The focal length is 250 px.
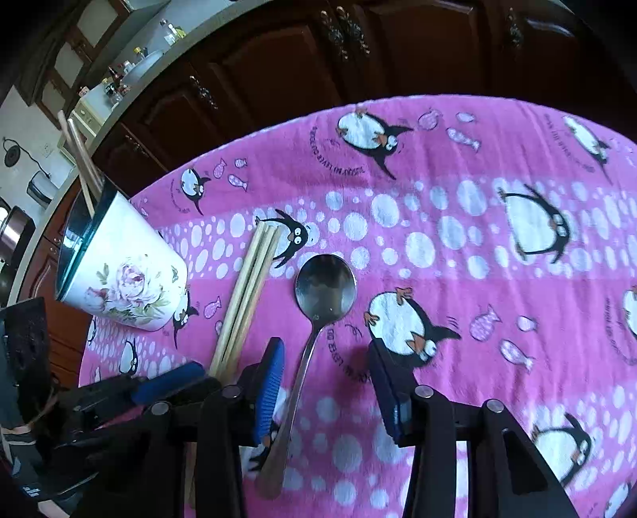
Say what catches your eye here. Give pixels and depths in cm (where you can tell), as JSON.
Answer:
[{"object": "cloth", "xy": [538, 279]}, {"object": "metal spoon", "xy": [319, 303], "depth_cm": 14.6}, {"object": "microwave", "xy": [87, 115]}, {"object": "chopsticks", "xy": [247, 295], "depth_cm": 17.1}]

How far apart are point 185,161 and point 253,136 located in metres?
0.768

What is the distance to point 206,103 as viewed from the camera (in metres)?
0.517

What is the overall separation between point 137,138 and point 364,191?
3.171ft

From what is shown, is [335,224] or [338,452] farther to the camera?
[335,224]

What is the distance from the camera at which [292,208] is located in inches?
7.43

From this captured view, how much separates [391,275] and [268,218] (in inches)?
4.49

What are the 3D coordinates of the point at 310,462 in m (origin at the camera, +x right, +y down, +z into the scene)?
(-0.006, 0.099, 0.109)

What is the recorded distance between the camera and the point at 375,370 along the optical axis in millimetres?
100

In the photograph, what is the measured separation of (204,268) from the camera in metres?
0.210

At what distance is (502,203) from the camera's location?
118 millimetres

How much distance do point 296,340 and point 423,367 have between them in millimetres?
76

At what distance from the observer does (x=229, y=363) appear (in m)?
0.152

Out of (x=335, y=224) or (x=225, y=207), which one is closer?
(x=335, y=224)

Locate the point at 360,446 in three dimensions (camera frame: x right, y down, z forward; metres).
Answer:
(0.020, 0.084, 0.105)

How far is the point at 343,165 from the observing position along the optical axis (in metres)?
0.163

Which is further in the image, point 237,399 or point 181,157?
point 181,157

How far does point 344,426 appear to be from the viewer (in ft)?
0.372
